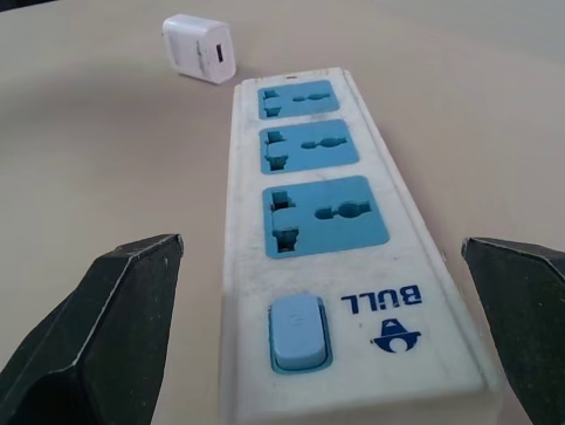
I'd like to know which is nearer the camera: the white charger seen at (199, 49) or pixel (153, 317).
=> pixel (153, 317)
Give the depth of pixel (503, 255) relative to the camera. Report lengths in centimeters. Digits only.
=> 9.0
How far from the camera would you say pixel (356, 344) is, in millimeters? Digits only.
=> 97
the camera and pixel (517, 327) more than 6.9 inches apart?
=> No
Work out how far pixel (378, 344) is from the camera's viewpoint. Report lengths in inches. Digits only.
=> 3.8
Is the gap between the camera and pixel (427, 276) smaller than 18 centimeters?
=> Yes
